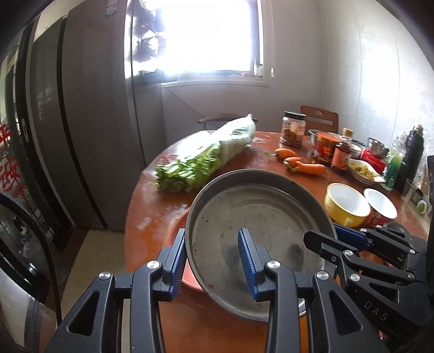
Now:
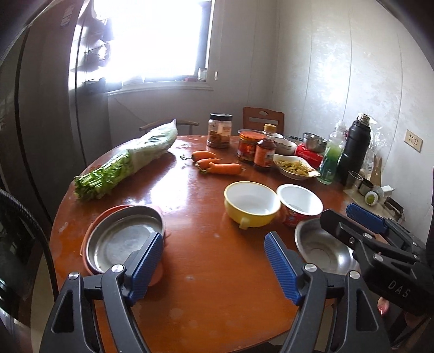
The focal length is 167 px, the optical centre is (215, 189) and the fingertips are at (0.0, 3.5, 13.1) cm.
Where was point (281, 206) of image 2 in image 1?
[370, 208]
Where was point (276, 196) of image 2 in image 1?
[364, 199]
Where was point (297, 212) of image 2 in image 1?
[382, 215]
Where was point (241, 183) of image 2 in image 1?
[336, 184]
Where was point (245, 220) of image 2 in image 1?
[350, 220]
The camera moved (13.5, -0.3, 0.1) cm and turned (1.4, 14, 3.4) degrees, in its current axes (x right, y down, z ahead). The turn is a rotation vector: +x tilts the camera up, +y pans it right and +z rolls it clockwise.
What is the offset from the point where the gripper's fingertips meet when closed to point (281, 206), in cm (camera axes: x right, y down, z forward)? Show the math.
In image 1: (370, 208)
Lens distortion: too large to triangulate
Depth ≈ 31.8 cm
Right of the camera ≈ 13.3 cm
Down from the camera ≈ 3.4 cm
Offset = (right, down, depth) - fingertips = (13.3, 3.4, 31.8) - (0.0, 3.5, 13.1) = (13.3, -0.1, 18.7) cm
Would closing now pinch that exact spot? no
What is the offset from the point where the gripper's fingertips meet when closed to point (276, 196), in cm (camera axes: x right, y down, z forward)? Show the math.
In image 1: (364, 199)
Lens distortion: too large to triangulate
Depth ≈ 32.6 cm
Right of the camera ≈ 12.6 cm
Down from the camera ≈ 1.3 cm
Offset = (right, down, depth) - fingertips = (12.6, 1.3, 32.6) - (0.0, 3.5, 13.1) = (12.6, -2.2, 19.5) cm
Would closing now pinch that exact spot? no
